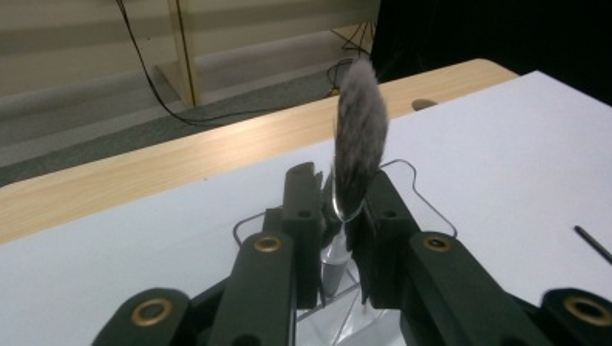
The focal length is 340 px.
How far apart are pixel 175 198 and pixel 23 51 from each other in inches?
44.32

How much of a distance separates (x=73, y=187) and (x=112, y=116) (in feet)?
4.15

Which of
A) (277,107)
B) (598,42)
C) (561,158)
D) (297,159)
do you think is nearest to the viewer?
(297,159)

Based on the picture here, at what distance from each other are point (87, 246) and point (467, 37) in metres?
1.40

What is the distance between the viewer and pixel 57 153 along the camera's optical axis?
1289 mm

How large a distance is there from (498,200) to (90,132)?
1.50 m

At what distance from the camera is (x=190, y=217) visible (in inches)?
11.84

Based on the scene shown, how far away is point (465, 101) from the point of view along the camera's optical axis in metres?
0.50

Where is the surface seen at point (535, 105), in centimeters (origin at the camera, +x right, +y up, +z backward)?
(34.6, 10.1, -50.5)

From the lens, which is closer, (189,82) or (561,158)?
(561,158)

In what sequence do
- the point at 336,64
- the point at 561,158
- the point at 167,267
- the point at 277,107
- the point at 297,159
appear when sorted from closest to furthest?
the point at 167,267 < the point at 297,159 < the point at 561,158 < the point at 277,107 < the point at 336,64

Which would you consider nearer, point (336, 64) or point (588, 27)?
point (588, 27)

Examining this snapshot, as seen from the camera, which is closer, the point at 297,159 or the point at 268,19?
the point at 297,159

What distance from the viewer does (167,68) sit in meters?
1.47

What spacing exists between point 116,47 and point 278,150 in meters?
1.08

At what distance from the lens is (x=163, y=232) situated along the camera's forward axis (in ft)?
0.94

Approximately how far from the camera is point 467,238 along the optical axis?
0.32 m

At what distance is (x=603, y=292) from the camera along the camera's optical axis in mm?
289

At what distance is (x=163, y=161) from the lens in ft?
1.24

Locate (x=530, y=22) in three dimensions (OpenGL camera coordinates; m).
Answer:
(0.702, 0.471, -1.041)

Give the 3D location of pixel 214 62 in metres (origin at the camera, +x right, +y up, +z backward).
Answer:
(-0.447, 0.537, -1.610)

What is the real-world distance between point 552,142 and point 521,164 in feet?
0.26

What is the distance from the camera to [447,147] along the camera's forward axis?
0.41m
